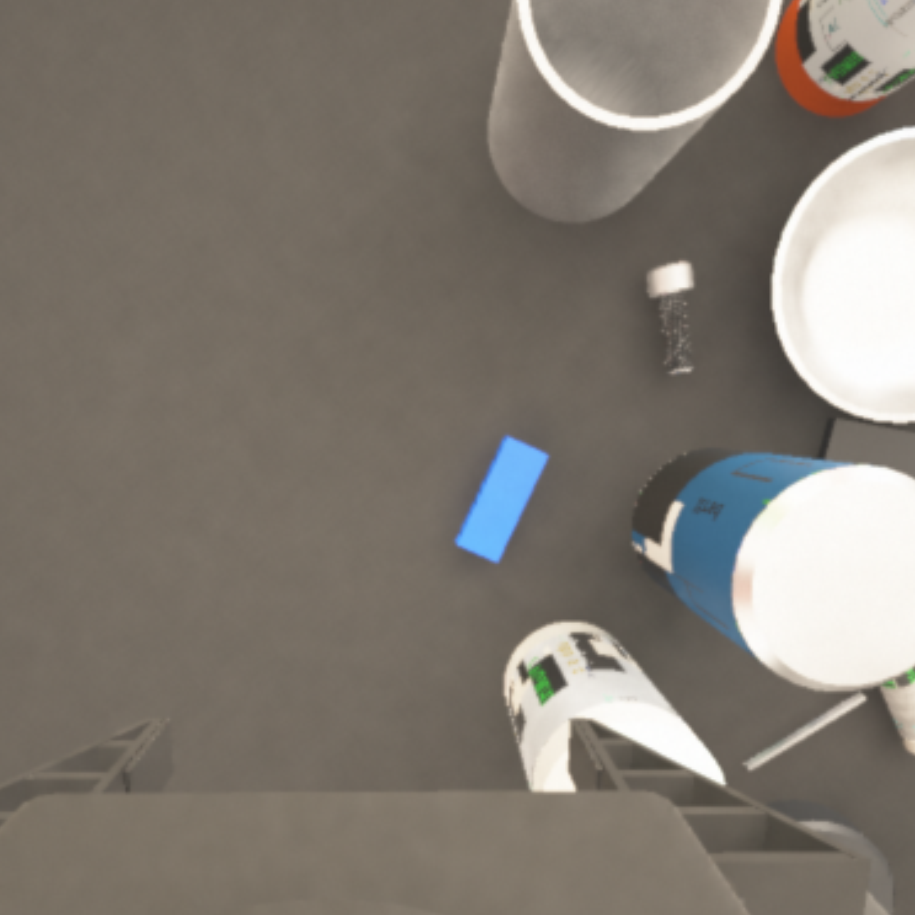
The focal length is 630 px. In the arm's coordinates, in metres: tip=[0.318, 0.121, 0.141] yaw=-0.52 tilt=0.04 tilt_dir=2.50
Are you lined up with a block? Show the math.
Block: pixel (500, 498)
Where the gripper would land: (401, 574)
Error right in the image ~ 0.045 m
Error up in the image ~ 0.040 m
Image right, in the arm's axes = (cos(yaw), sin(yaw)) = (cos(-0.52), sin(-0.52)) = (0.868, -0.497)
Image up, in the arm's axes = (-sin(yaw), cos(yaw)) = (0.497, 0.868)
Move = error right * image right + error up * image up = 0.045 * (0.868, -0.497) + 0.040 * (0.497, 0.868) = (0.059, 0.012) m
Target = tip + move = (0.318, 0.121) + (0.059, 0.012) = (0.377, 0.133) m
Length of the move = sqrt(0.059**2 + 0.012**2) = 0.060 m
Lined up (within 0.02 m)? 0.060 >= 0.02, so no
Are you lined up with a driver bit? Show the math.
Driver bit: pixel (805, 731)
Where the gripper would land: (401, 574)
Error right in the image ~ 0.204 m
Error up in the image ~ -0.077 m
Image right, in the arm's axes = (cos(yaw), sin(yaw)) = (cos(-0.52), sin(-0.52)) = (0.868, -0.497)
Image up, in the arm's axes = (-sin(yaw), cos(yaw)) = (0.497, 0.868)
Move = error right * image right + error up * image up = 0.204 * (0.868, -0.497) + (-0.077) * (0.497, 0.868) = (0.139, -0.168) m
Target = tip + move = (0.318, 0.121) + (0.139, -0.168) = (0.457, -0.047) m
Length of the move = sqrt(0.139**2 + (-0.168)**2) = 0.218 m
Lined up (within 0.02 m)? 0.218 >= 0.02, so no
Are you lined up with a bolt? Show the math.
Bolt: pixel (672, 311)
Where the gripper would land: (401, 574)
Error right in the image ~ 0.118 m
Error up in the image ~ 0.125 m
Image right, in the arm's axes = (cos(yaw), sin(yaw)) = (cos(-0.52), sin(-0.52)) = (0.868, -0.497)
Image up, in the arm's axes = (-sin(yaw), cos(yaw)) = (0.497, 0.868)
Move = error right * image right + error up * image up = 0.118 * (0.868, -0.497) + 0.125 * (0.497, 0.868) = (0.165, 0.050) m
Target = tip + move = (0.318, 0.121) + (0.165, 0.050) = (0.483, 0.171) m
Length of the move = sqrt(0.165**2 + 0.050**2) = 0.172 m
Lined up (within 0.02 m)? 0.172 >= 0.02, so no
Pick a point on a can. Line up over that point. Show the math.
Can: pixel (805, 562)
Where the gripper would land: (401, 574)
Error right in the image ~ 0.130 m
Error up in the image ~ 0.035 m
Image right, in the arm's axes = (cos(yaw), sin(yaw)) = (cos(-0.52), sin(-0.52)) = (0.868, -0.497)
Image up, in the arm's axes = (-sin(yaw), cos(yaw)) = (0.497, 0.868)
Move = error right * image right + error up * image up = 0.130 * (0.868, -0.497) + 0.035 * (0.497, 0.868) = (0.130, -0.034) m
Target = tip + move = (0.318, 0.121) + (0.130, -0.034) = (0.448, 0.087) m
Length of the move = sqrt(0.130**2 + (-0.034)**2) = 0.134 m
Lined up before moving (within 0.02 m)? 0.134 >= 0.02, so no
